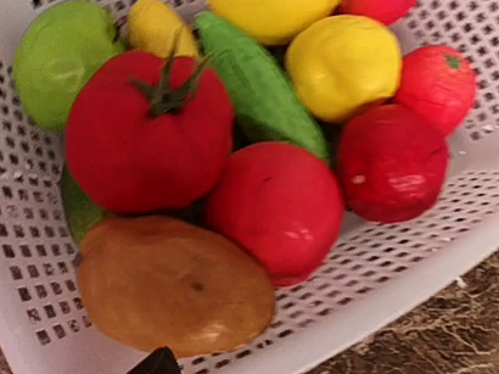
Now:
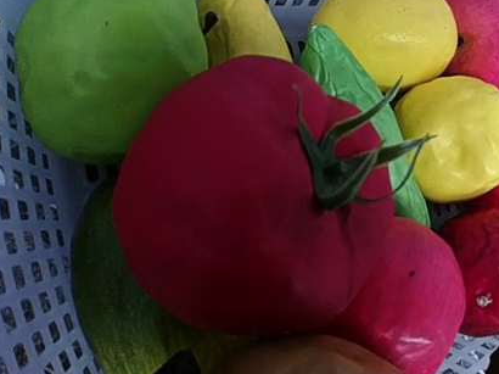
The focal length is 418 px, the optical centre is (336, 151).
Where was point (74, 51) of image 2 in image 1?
[38, 67]
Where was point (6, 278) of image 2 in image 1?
[17, 198]
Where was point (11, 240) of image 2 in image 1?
[21, 180]
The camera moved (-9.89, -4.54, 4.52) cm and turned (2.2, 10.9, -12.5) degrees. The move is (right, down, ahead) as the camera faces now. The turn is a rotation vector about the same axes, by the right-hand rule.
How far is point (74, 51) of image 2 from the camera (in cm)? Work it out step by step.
In image 1: (38, 67)
Lens distortion: too large to triangulate
Depth by eye ≈ 10.5 cm
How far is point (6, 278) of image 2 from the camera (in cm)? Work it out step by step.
In image 1: (17, 198)
Lens distortion: too large to triangulate
Depth by eye ≈ 8.9 cm
